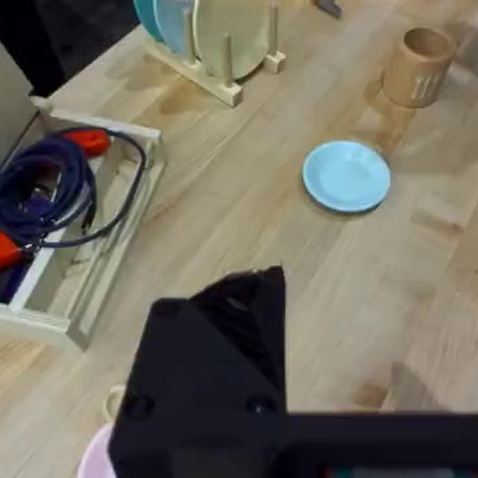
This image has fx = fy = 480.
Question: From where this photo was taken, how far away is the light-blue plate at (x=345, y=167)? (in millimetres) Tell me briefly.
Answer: 447 mm.

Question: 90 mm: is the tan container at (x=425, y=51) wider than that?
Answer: No.

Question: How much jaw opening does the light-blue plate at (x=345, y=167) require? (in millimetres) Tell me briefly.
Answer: My estimate is 78 mm.

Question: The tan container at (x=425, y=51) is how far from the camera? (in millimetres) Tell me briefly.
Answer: Roughly 487 mm.

